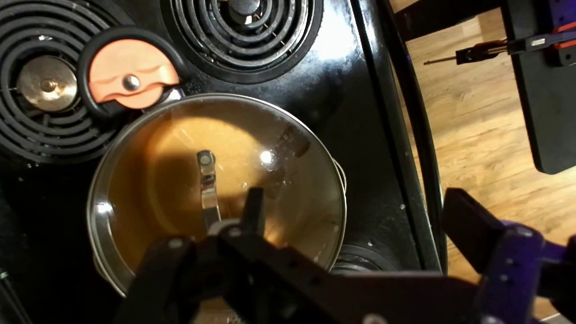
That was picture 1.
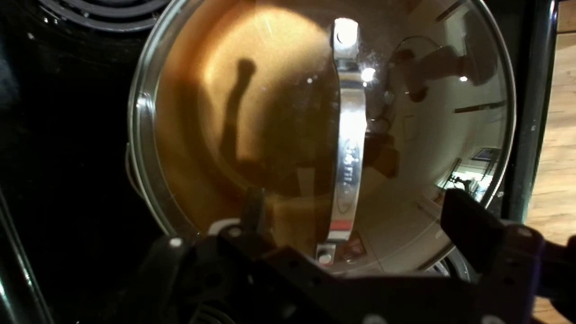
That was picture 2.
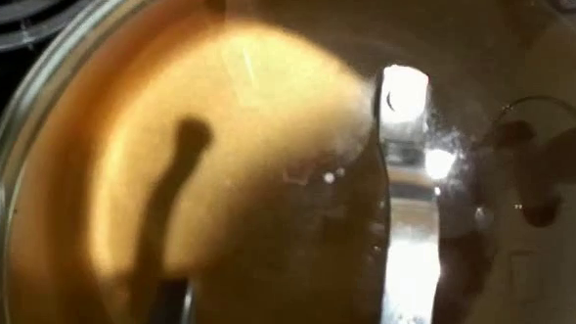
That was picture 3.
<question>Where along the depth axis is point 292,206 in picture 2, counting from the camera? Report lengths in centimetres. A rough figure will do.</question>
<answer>31 cm.</answer>
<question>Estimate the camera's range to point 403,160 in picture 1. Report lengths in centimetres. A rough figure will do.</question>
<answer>44 cm.</answer>
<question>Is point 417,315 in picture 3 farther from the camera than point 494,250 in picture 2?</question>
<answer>Yes.</answer>
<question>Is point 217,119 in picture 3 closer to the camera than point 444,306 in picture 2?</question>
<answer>No.</answer>
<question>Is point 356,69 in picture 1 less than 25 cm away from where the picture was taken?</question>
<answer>No.</answer>
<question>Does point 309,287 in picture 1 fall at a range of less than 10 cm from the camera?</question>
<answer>Yes.</answer>
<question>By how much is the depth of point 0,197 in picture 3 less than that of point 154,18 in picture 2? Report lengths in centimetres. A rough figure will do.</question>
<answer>7 cm.</answer>
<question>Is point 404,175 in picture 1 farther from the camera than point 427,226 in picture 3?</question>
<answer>Yes.</answer>
